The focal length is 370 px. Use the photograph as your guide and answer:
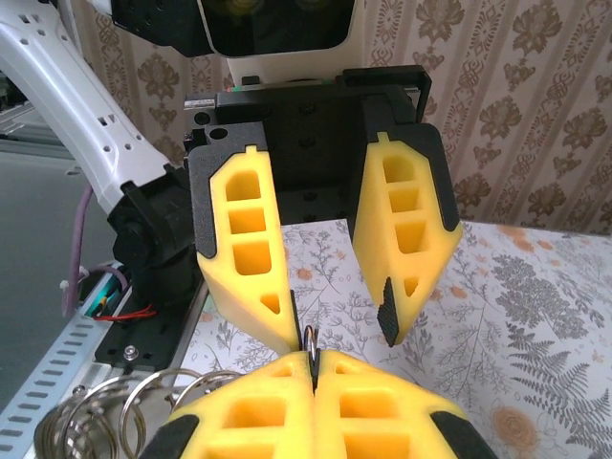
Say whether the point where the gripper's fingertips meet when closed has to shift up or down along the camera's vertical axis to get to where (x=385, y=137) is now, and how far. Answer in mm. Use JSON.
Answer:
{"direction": "up", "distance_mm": 67}

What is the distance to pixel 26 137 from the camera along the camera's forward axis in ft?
2.41

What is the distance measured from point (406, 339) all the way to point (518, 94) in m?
0.44

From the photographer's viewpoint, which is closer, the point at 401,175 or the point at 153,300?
the point at 401,175

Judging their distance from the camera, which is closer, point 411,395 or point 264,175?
point 411,395

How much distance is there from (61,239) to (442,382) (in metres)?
0.50

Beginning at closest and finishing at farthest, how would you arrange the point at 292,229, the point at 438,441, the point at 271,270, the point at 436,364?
the point at 438,441, the point at 271,270, the point at 436,364, the point at 292,229

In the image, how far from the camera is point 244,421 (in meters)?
0.07

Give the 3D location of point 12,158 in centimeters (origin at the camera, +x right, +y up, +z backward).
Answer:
(-53.0, 12.7, -66.1)

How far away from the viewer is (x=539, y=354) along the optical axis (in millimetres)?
416

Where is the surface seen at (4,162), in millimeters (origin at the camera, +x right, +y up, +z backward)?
(-533, 118, -646)

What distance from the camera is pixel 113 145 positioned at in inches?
12.92

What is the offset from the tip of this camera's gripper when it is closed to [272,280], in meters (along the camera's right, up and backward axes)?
(-0.012, 0.021, -0.015)

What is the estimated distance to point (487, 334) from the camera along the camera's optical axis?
1.424 ft

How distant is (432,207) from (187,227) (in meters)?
0.28

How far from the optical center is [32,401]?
322mm

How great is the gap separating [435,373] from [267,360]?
6.84 inches

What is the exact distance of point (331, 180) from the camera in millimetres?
167

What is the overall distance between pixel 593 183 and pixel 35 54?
82.9cm

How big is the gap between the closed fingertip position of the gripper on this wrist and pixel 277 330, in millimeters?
16

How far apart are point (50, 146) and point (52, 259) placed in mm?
359

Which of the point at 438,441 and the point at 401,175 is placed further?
the point at 401,175

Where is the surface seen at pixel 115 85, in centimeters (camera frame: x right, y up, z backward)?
(-31.9, 23.7, -61.0)

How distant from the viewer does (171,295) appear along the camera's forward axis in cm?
39.8

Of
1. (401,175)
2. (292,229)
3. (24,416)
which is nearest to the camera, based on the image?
(401,175)

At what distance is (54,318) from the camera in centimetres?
39.3

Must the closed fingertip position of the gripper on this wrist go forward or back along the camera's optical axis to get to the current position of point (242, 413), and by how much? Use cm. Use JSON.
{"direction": "back", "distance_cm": 2.2}
